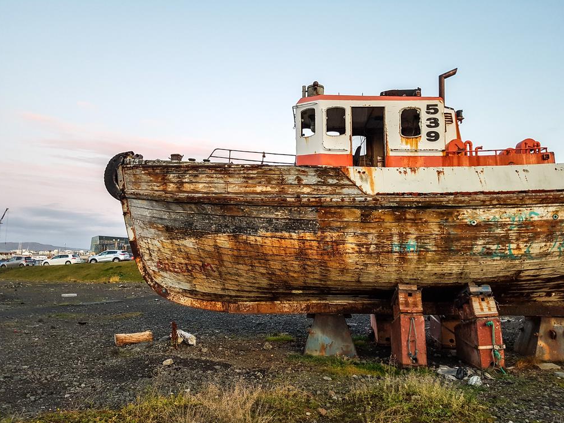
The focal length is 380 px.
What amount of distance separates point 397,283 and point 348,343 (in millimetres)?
1587

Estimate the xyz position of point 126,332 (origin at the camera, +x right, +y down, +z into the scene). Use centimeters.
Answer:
(-393, 305, 967)

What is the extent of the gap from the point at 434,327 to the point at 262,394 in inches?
220

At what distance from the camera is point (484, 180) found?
6.54m

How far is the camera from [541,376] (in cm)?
633

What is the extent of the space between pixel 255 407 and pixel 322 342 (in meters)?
3.09

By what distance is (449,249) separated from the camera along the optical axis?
6.55 meters

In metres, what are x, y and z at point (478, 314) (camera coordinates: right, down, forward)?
(3.38, 1.78, 6.58)

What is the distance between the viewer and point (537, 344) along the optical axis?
743cm

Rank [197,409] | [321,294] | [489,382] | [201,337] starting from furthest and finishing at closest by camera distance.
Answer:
[201,337]
[321,294]
[489,382]
[197,409]

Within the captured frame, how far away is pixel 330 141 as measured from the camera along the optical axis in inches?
292

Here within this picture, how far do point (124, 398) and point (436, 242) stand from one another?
209 inches

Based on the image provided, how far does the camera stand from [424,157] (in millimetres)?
7326

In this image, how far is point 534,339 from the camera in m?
7.60

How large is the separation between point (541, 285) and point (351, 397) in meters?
4.67

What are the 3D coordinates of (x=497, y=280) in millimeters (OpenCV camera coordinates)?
(3942, 1256, 6985)

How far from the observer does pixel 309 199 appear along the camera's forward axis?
6.47 metres

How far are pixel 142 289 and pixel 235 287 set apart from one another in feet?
49.7

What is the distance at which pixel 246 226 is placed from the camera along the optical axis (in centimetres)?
672

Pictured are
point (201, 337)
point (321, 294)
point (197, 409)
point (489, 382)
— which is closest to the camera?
point (197, 409)

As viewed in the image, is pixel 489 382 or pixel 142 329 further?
pixel 142 329

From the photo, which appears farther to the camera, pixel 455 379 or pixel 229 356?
pixel 229 356

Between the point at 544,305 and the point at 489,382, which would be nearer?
the point at 489,382
